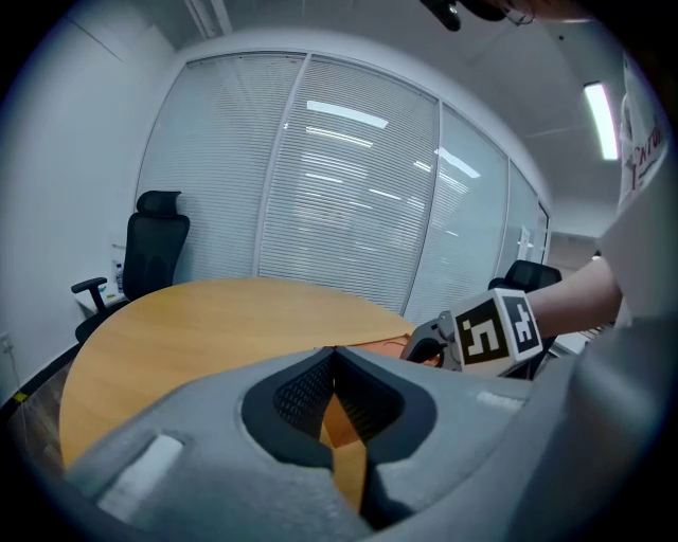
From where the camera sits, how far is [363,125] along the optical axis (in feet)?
2.82

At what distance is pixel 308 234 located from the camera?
3.166 feet

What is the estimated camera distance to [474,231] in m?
1.18

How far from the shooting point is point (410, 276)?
1152 mm

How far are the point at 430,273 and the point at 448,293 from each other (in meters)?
0.33

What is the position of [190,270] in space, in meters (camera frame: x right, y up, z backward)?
(-1.018, -0.012, -0.882)

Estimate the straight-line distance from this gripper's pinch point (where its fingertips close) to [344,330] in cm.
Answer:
41.0

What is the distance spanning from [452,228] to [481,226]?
0.42m

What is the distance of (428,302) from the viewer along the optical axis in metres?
1.23

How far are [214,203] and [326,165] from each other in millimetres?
748

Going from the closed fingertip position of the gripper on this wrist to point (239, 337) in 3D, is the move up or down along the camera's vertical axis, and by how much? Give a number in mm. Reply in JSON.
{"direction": "down", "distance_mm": 120}

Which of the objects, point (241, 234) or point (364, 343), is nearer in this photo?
point (364, 343)

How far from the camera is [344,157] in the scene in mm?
895

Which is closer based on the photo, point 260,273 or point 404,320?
point 404,320

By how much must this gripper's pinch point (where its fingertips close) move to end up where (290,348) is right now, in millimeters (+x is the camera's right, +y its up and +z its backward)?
(-122, -143, -251)

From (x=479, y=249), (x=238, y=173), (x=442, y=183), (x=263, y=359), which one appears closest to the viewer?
(x=263, y=359)

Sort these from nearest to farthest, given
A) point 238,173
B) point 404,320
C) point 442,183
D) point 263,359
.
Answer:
point 263,359
point 404,320
point 238,173
point 442,183

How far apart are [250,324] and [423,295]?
123.8 cm

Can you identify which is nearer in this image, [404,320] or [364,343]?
[364,343]

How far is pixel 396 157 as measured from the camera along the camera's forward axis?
0.94m

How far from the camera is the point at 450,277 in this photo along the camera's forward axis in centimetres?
122.8

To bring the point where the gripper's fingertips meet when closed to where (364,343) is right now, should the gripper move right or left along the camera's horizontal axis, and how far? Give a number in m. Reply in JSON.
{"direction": "right", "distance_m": 0.054}

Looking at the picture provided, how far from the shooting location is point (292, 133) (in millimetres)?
808

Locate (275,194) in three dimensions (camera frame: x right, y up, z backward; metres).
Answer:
(-0.368, 0.449, -0.879)

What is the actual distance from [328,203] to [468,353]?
97.3 cm

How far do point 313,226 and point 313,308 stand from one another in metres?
0.55

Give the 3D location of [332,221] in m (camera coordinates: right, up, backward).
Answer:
(-0.033, 0.293, -0.972)
